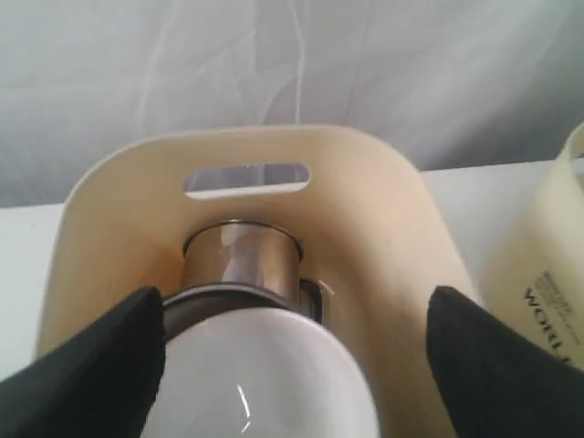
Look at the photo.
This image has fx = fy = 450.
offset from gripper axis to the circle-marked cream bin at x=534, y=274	15.3 centimetres right and 7.4 centimetres down
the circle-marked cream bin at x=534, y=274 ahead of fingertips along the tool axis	15.2 centimetres
